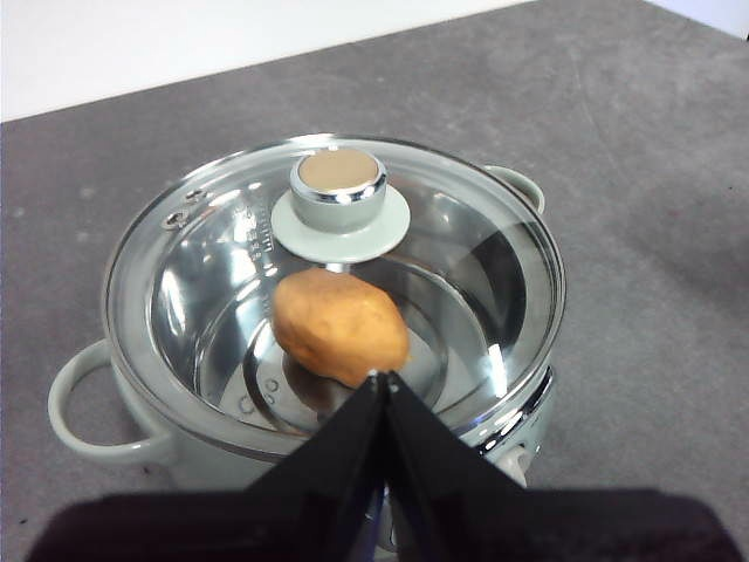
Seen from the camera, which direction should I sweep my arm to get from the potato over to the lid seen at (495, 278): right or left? right
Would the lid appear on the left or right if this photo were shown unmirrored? right
